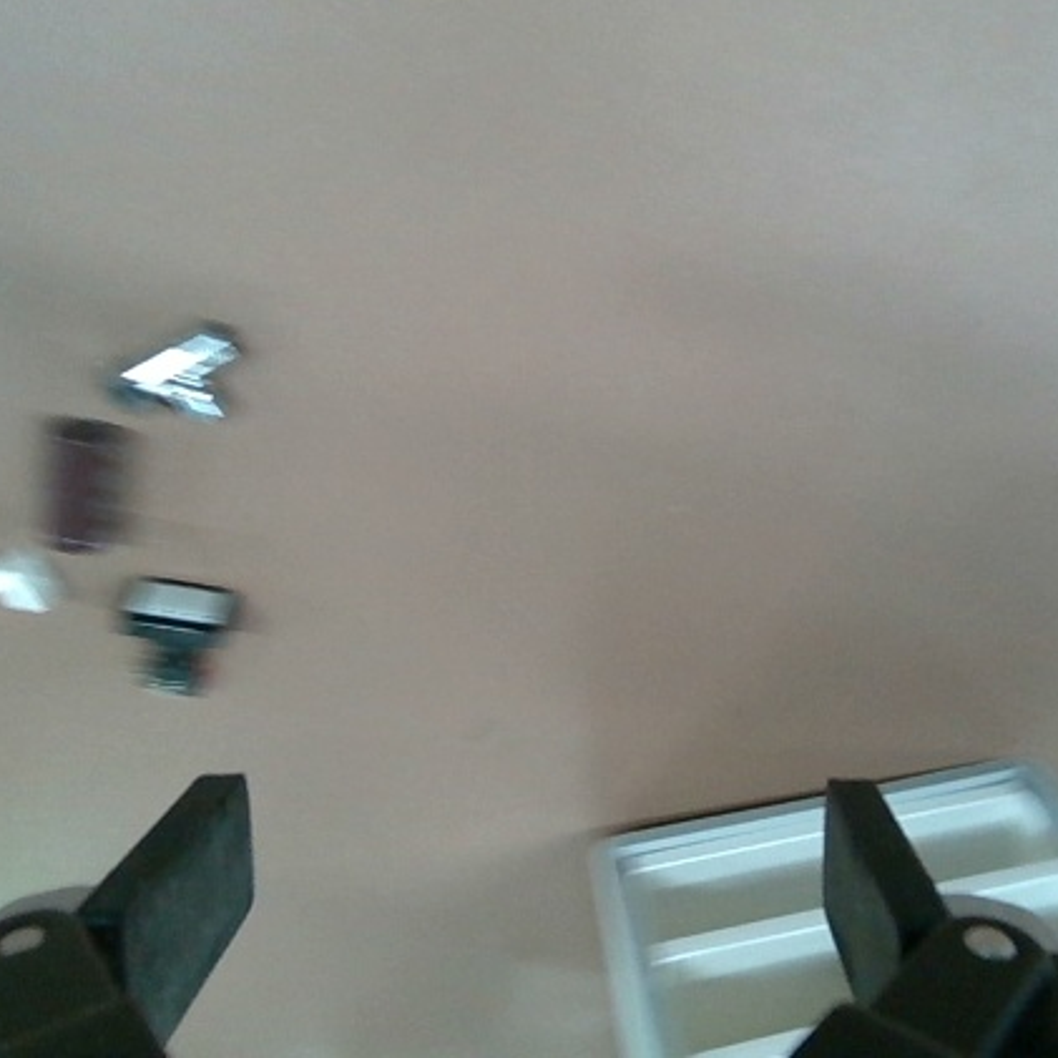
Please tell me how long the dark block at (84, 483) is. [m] 0.067 metres
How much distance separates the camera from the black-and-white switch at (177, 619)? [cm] 48.9 centimetres
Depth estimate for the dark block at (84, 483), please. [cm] 46.4 centimetres
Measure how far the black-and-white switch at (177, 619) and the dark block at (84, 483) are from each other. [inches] 3.2 inches
